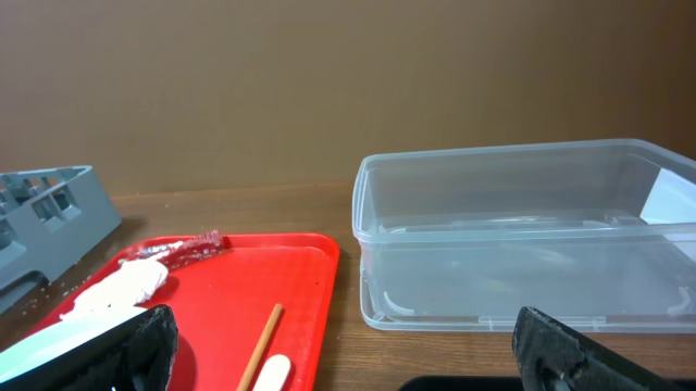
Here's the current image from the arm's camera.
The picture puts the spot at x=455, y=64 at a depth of 20 inches.
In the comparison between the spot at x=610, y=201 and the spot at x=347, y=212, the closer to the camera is the spot at x=610, y=201.
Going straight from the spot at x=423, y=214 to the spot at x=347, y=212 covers 5 inches.
